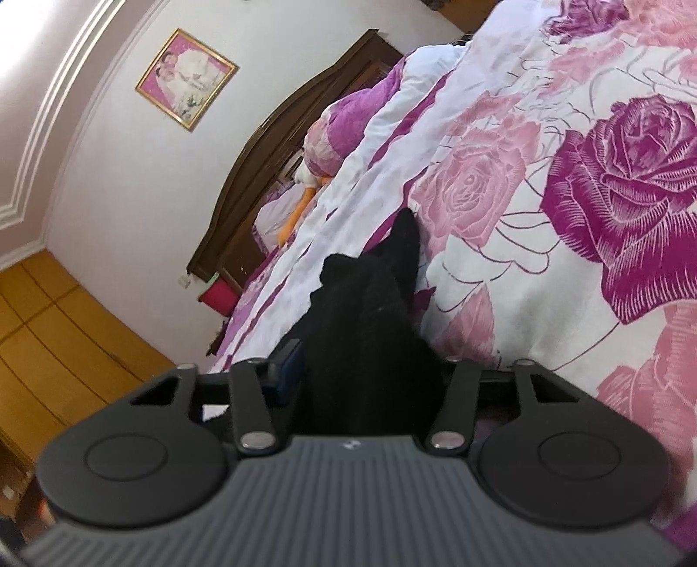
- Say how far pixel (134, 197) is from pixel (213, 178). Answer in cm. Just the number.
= 72
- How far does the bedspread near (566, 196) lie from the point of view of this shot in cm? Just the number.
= 10
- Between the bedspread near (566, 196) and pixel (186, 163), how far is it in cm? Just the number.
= 243
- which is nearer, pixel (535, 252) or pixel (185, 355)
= pixel (535, 252)
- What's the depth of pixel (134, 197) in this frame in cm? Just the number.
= 207
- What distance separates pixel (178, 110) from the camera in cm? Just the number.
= 189
